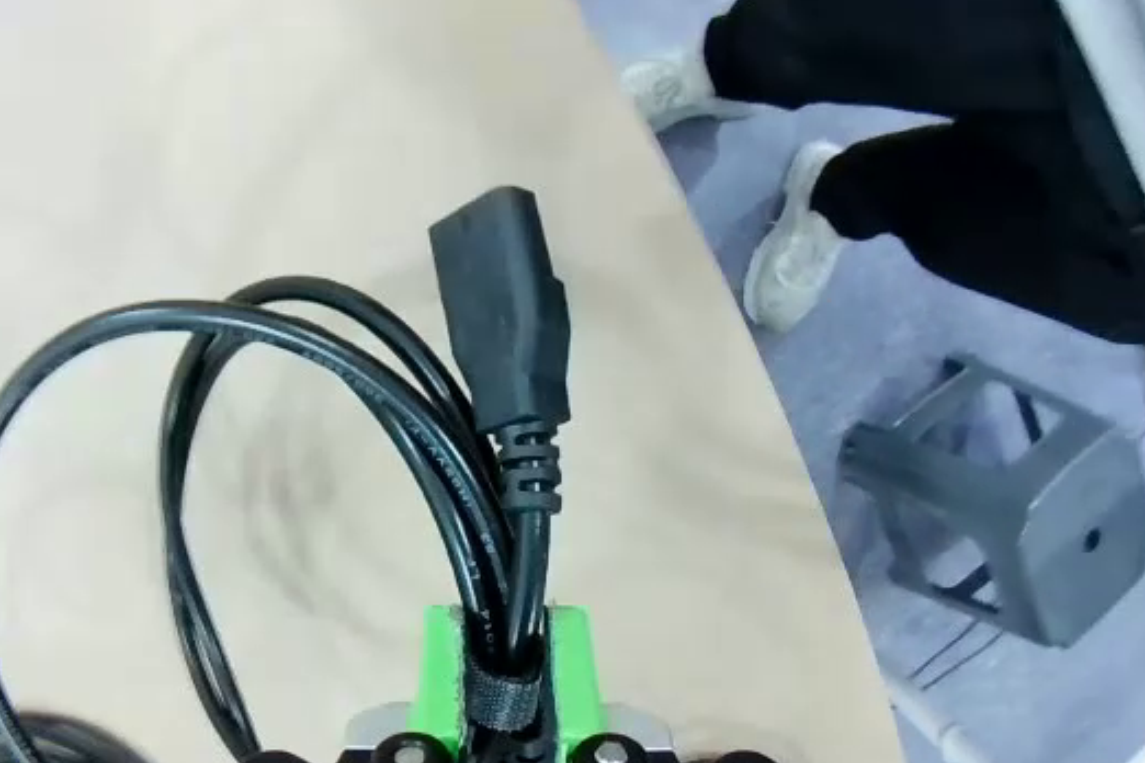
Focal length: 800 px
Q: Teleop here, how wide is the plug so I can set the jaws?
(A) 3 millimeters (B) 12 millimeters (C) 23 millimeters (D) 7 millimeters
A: C
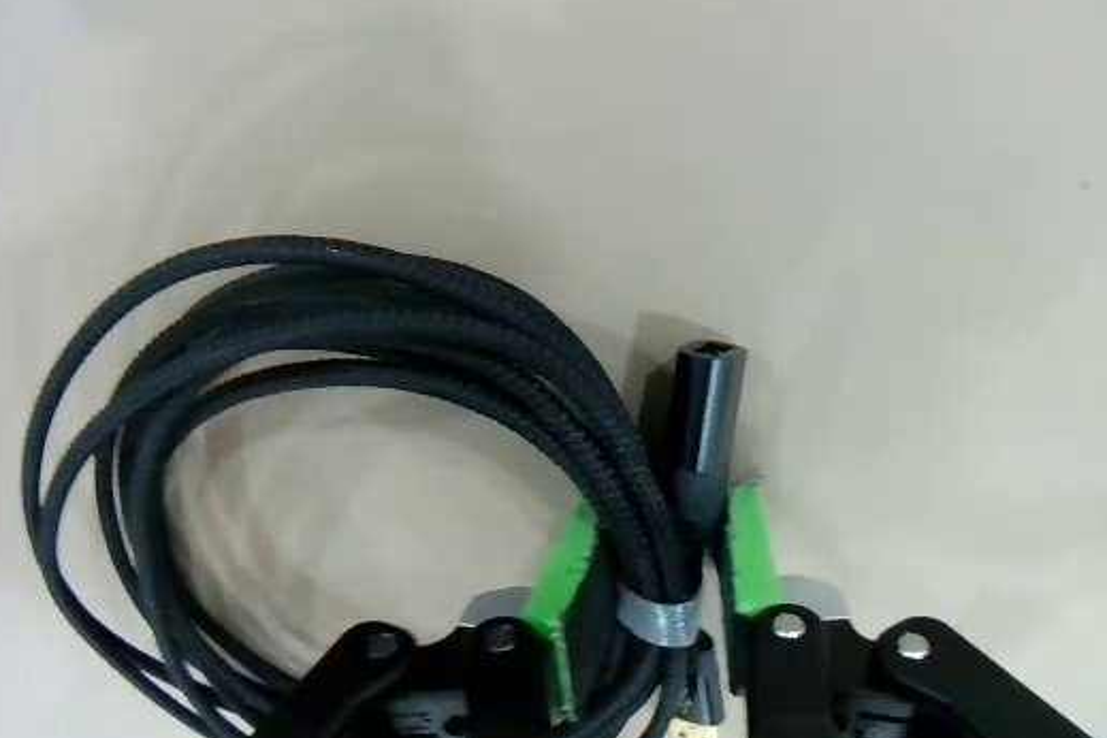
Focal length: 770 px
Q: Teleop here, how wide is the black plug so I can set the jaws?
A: 12 millimeters
